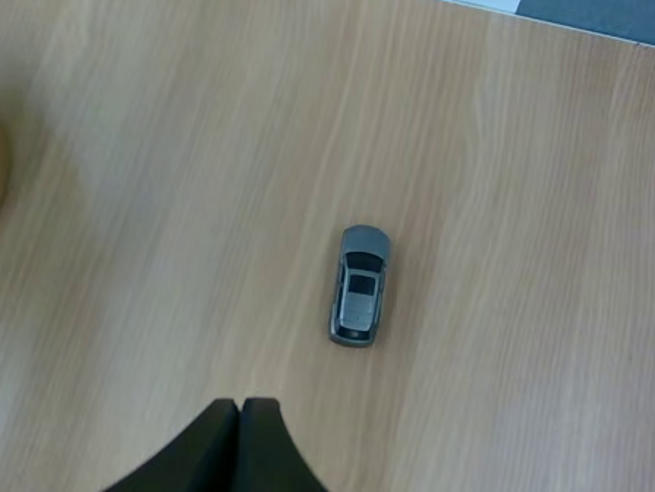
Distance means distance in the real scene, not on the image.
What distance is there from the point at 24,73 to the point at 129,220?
0.401ft

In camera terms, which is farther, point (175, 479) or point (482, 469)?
point (482, 469)

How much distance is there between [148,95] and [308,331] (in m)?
0.176

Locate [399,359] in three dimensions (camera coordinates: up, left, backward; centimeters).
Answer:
(-6.3, -3.9, -31.3)

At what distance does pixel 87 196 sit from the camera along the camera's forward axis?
33.3 cm

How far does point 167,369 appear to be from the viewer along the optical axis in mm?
309

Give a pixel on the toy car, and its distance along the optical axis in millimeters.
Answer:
[358, 286], 304 millimeters

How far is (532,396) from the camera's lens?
30.9 centimetres

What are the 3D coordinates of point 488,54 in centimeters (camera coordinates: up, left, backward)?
(11.9, -10.0, -36.0)

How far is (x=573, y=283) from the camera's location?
0.325 m

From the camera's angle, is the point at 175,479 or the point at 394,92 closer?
the point at 175,479

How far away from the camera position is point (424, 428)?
11.96 inches

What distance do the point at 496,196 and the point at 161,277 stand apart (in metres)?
0.200

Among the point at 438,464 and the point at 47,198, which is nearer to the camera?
the point at 438,464

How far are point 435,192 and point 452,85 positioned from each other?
71 mm

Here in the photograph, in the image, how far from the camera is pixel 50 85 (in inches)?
13.82

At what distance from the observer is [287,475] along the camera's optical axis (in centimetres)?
8.2

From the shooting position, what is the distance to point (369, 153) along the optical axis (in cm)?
34.3
